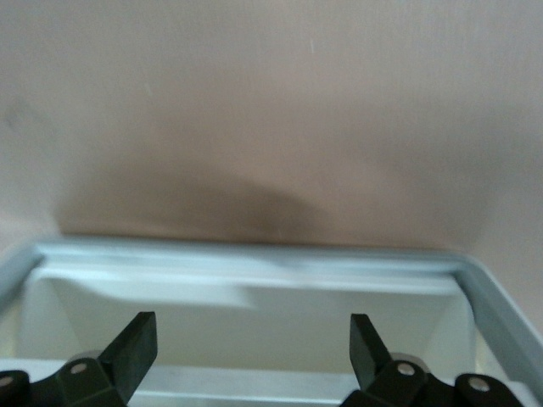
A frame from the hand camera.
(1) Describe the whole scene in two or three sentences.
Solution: Two black gripper fingers reach in from the bottom of the view over a pale, open container with a raised grey rim. Beyond it is a plain, beige-pink surface with soft shadows on it. The view is slightly blurry, and no loose items can be seen.
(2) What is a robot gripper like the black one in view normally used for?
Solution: It is normally used for grasping and moving objects.
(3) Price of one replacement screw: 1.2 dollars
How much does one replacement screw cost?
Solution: One replacement screw costs 1.2 dollars.
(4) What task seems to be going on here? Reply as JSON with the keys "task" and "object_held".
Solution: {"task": "unclear; the open gripper is positioned over a pale container", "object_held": null}
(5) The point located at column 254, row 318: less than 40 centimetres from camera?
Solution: yes
